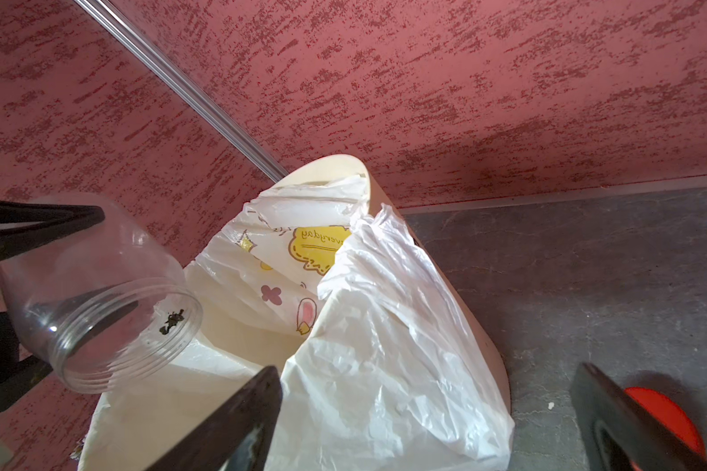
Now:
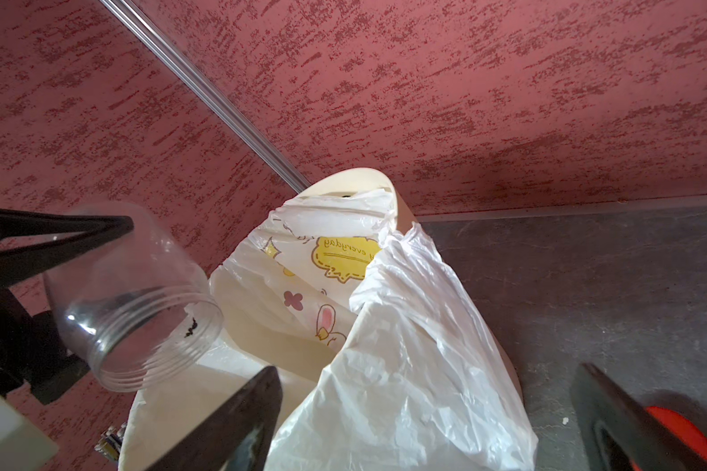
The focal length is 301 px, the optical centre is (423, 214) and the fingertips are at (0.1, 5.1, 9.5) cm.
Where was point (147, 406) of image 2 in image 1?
[112, 409]
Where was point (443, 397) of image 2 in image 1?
[418, 385]
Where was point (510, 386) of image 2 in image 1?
[485, 370]
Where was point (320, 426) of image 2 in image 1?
[285, 420]
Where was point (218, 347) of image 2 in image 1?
[190, 345]
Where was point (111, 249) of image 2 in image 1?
[77, 240]
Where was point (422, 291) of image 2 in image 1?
[394, 275]
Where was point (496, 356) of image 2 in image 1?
[470, 340]
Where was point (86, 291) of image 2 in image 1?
[47, 286]
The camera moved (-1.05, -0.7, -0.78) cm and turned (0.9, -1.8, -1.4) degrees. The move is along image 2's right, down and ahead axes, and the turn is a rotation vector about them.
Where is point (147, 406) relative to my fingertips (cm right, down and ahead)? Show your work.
Match in image 1: (112, 409)
Lens distortion: small
Corrected for the turn = (112, 409) rotated by (-0.9, 1.8, 1.4) degrees = (123, 402)
Shift in x = 123 - 147 = -24 px
Pixels from centre = 123 - 423 = -300 px
Depth = (focal length · move right - pixels from centre · move ahead) / shift = (301 · (-1.05) - (-300) · (-0.78)) / (-24) = (-316.05 - 234) / (-24) = -550.05 / (-24) = 22.9 cm
Right of the camera ≈ -21.0 cm
Down from the camera ≈ 13.7 cm
Offset = (right, down, depth) - fingertips = (-21.0, 13.7, 22.9) - (0.1, 5.1, 9.5) = (-21.1, 8.6, 13.4) cm
Between the fingers? no
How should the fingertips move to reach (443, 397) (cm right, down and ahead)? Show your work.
Match in image 1: (418, 385)
Lens distortion: small
Corrected for the turn = (418, 385) rotated by (-0.9, 1.8, 1.4) degrees = (423, 391)
Shift in x = 423 - 443 = -20 px
Pixels from centre = 423 - 423 = 0 px
Depth = (focal length · move right - pixels from centre · move ahead) / shift = (301 · (-1.05) - 0 · (-0.78)) / (-20) = (-316.05 - 0) / (-20) = -316.05 / (-20) = 15.8 cm
Right of the camera ≈ 1.1 cm
Down from the camera ≈ 9.0 cm
Offset = (right, down, depth) - fingertips = (1.1, 9.0, 15.8) - (0.1, 5.1, 9.5) = (1.0, 3.9, 6.3) cm
Between the fingers? no
